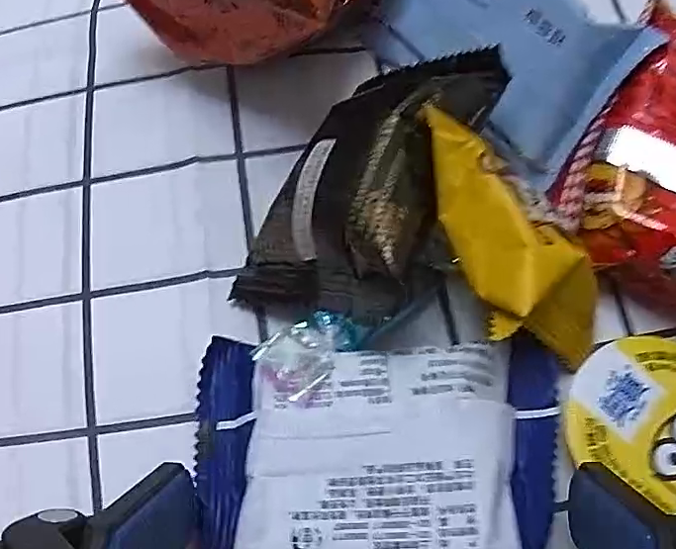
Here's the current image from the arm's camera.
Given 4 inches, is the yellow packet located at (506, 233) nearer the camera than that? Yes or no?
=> no
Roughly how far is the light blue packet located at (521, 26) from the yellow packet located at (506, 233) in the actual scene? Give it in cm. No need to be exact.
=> about 8 centimetres
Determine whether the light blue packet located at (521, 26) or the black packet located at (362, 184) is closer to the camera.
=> the black packet
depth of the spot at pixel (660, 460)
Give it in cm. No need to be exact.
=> about 16 centimetres
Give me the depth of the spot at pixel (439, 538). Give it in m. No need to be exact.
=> about 0.15 metres
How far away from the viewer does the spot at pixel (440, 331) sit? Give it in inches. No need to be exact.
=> about 7 inches
